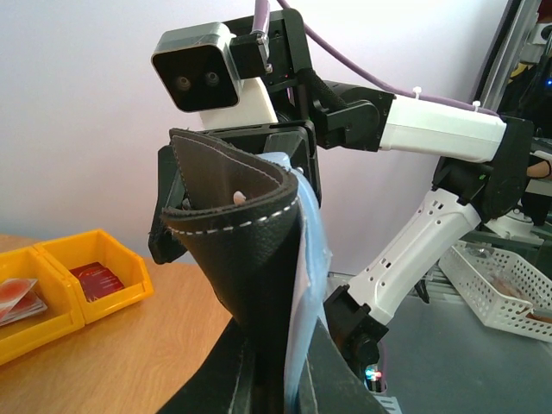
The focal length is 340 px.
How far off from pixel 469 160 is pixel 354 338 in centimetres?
26.5

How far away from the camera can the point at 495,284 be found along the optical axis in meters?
0.792

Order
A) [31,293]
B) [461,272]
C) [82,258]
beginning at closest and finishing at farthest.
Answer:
1. [31,293]
2. [82,258]
3. [461,272]

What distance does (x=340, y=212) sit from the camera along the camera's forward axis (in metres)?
0.762

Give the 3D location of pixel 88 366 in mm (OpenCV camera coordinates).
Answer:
(-258, 226, 465)

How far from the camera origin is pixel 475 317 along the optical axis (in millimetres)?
742

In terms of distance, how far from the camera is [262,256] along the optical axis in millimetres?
68

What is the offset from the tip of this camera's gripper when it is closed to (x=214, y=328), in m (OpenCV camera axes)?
(-0.103, 0.180, 0.487)

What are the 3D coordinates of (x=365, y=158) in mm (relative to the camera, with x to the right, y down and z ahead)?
(195, -98, 716)

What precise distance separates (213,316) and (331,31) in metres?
0.566

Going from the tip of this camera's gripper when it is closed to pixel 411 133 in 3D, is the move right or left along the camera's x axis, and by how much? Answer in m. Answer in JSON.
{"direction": "right", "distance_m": 0.140}

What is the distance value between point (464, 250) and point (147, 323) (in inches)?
31.10

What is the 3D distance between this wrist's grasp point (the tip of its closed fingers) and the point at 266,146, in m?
0.124

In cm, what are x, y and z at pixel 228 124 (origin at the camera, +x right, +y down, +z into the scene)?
(-3.0, -5.5, 23.1)

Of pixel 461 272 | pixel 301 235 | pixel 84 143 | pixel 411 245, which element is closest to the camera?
pixel 301 235

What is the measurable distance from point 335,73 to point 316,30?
8.5 cm

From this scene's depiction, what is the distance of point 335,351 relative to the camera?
68 mm

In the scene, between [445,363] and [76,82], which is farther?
[76,82]

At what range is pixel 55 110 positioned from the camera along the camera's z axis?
0.667m

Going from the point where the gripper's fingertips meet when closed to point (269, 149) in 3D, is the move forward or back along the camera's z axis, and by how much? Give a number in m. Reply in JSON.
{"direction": "forward", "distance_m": 0.099}

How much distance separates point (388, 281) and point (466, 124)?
212 millimetres

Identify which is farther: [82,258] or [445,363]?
[82,258]

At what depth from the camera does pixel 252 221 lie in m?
0.064

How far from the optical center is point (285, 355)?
0.256 feet

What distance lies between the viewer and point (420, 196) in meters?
0.754

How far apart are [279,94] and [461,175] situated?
0.271m

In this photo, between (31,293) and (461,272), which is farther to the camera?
(461,272)
